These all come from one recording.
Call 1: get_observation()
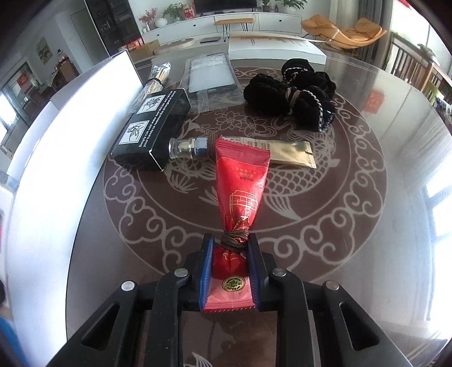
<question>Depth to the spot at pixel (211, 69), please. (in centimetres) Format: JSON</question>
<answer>{"answer_cm": 24.6}</answer>
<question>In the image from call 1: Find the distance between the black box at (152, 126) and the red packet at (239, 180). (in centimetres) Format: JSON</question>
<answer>{"answer_cm": 10.7}</answer>
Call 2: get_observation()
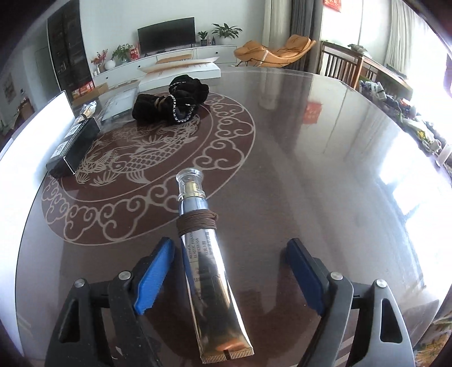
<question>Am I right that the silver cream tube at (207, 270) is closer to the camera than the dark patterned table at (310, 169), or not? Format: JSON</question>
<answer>{"answer": true}</answer>
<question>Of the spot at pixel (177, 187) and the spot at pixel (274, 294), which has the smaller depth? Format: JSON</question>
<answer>{"answer": "spot at pixel (274, 294)"}</answer>
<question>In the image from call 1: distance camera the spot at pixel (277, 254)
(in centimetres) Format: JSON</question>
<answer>{"answer_cm": 11.9}</answer>
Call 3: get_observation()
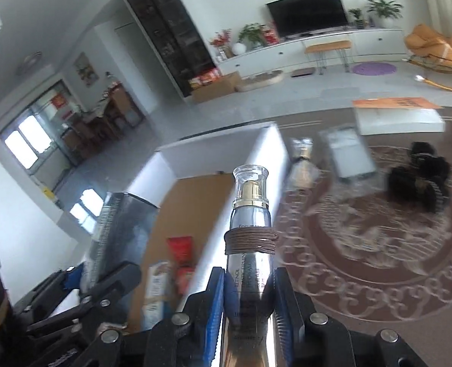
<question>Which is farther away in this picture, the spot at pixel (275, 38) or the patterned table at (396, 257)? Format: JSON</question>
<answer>{"answer": "spot at pixel (275, 38)"}</answer>
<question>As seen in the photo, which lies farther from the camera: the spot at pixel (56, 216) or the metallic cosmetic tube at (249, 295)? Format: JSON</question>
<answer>{"answer": "spot at pixel (56, 216)"}</answer>
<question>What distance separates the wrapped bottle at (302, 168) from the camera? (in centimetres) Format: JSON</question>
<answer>{"answer_cm": 40.0}</answer>
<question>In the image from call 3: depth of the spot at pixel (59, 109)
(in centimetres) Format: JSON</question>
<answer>{"answer_cm": 421.8}</answer>
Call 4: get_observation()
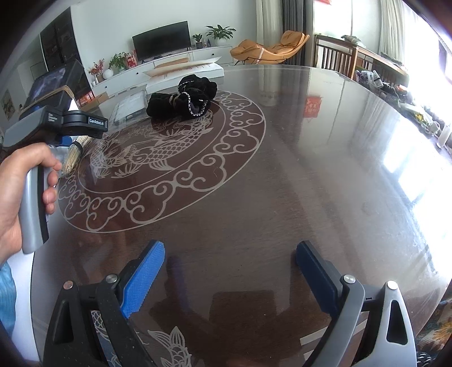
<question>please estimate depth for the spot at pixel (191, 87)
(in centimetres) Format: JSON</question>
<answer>{"answer_cm": 22.6}</answer>
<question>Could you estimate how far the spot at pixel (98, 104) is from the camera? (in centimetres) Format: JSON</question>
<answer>{"answer_cm": 184.5}</answer>
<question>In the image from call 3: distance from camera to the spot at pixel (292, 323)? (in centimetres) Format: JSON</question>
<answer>{"answer_cm": 7.1}</answer>
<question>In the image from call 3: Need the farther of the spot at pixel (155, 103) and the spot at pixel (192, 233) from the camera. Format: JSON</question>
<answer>{"answer": "spot at pixel (155, 103)"}</answer>
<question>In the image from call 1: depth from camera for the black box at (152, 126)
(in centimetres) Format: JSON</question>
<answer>{"answer_cm": 15.4}</answer>
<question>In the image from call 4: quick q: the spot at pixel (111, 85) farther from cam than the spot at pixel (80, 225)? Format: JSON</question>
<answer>{"answer": true}</answer>
